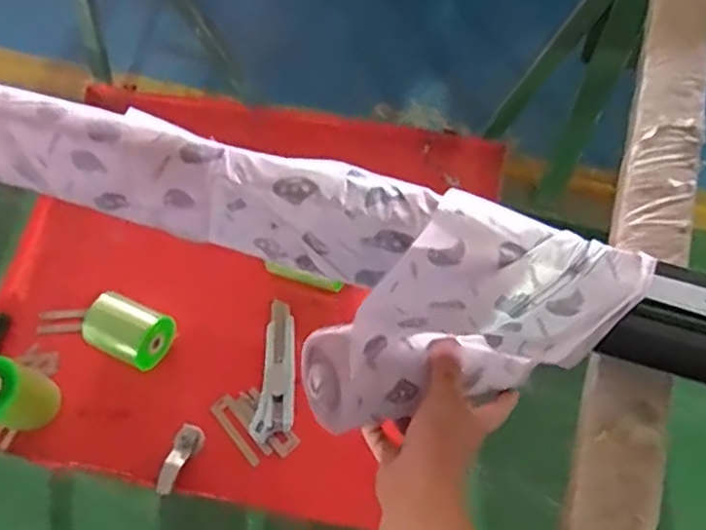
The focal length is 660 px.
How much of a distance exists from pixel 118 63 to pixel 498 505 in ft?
5.099

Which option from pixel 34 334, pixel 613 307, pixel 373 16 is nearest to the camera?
pixel 613 307

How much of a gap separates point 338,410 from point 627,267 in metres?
0.234

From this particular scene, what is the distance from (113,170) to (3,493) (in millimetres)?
1159

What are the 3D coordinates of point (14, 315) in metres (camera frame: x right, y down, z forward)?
(-0.403, 0.060, 0.779)

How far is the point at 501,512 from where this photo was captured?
4.229 ft

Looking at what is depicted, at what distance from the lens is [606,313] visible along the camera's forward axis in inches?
16.34

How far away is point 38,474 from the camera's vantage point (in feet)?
4.438

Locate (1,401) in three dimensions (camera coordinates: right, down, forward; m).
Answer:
(-0.348, 0.135, 0.648)

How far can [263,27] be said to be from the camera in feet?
7.015

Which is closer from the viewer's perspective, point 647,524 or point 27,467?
point 647,524

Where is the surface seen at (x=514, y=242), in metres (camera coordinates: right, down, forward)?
(0.101, -0.014, 0.408)

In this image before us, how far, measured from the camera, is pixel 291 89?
6.897 feet

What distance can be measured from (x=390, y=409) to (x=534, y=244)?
0.585 feet

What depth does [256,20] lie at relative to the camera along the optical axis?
214.6 centimetres

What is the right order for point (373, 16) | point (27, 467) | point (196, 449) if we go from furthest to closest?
point (373, 16)
point (27, 467)
point (196, 449)

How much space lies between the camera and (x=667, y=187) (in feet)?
1.756

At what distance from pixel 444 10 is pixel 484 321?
1.589 m

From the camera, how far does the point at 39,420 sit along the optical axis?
28.26 inches

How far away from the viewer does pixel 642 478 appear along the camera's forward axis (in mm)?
444

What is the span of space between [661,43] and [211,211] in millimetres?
448

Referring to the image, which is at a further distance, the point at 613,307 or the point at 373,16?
the point at 373,16

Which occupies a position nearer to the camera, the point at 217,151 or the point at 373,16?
the point at 217,151
